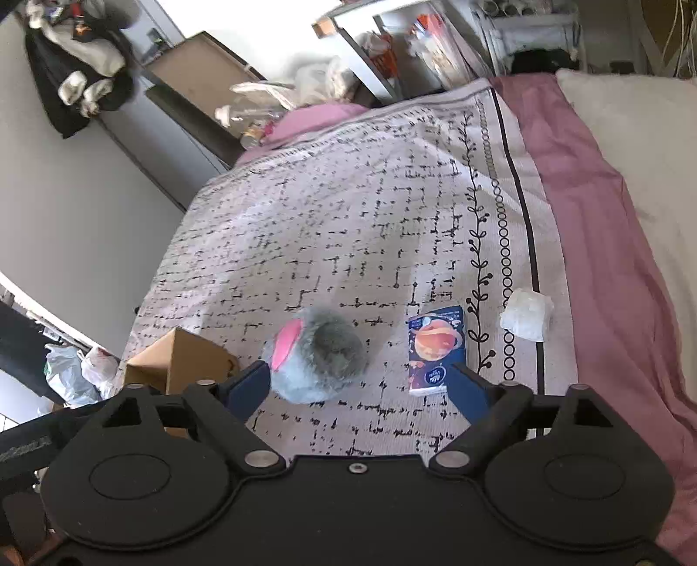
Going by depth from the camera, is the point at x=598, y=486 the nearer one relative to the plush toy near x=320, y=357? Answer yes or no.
yes

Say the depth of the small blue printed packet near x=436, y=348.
Somewhere near 0.259 m.

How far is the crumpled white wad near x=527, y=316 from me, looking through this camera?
The camera is 0.236 m from the crumpled white wad near x=527, y=316.

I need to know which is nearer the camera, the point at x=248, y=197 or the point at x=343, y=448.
Closer: the point at x=343, y=448

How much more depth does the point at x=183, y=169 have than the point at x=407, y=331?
About 1.111 m.

